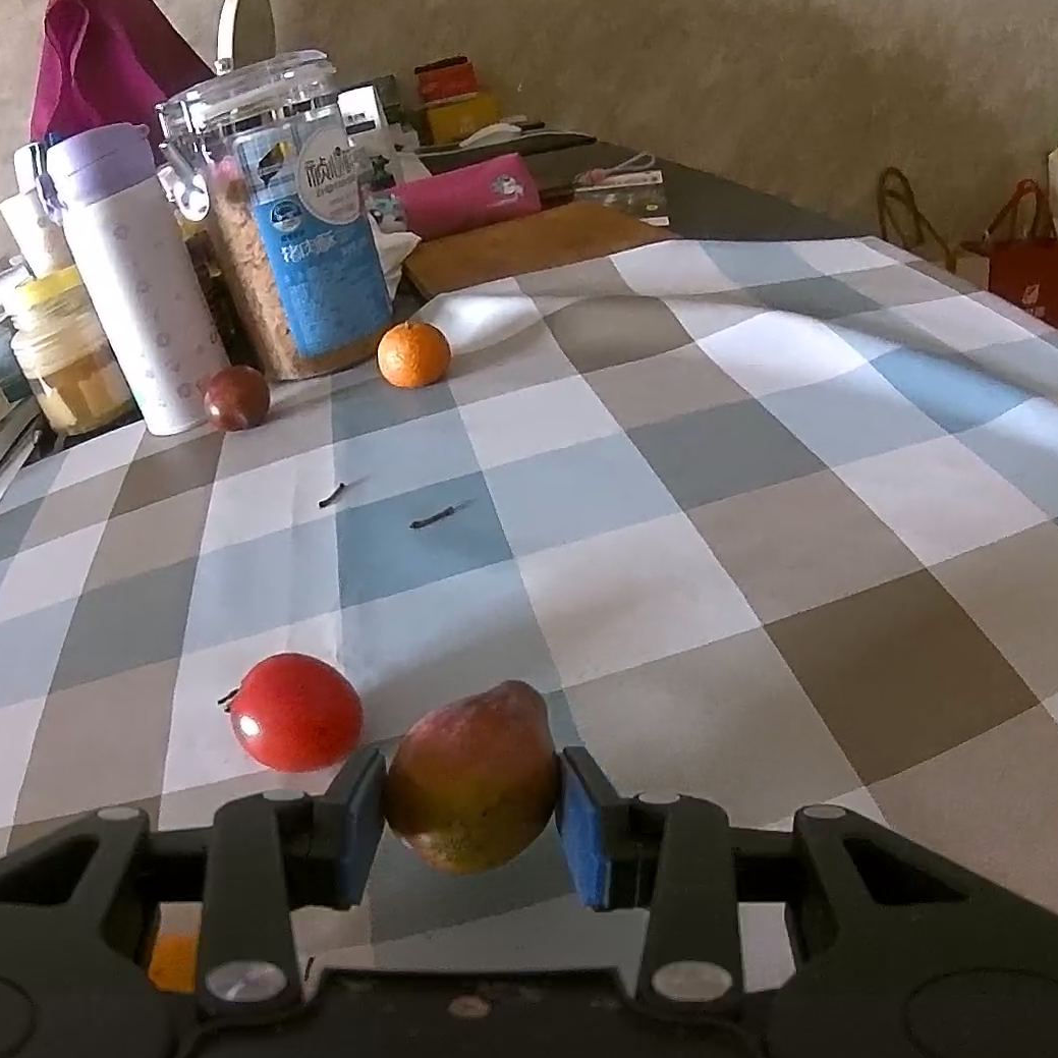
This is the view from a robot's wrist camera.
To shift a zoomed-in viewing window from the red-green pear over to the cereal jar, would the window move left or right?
Left.
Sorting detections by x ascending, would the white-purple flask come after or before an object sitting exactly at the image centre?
Before.
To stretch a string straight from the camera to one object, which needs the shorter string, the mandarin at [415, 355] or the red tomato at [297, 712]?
The red tomato.
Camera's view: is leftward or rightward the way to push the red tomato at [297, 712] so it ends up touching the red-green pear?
Rightward.
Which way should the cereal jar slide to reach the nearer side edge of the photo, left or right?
Left.
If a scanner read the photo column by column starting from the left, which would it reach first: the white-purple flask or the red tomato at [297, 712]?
The white-purple flask.
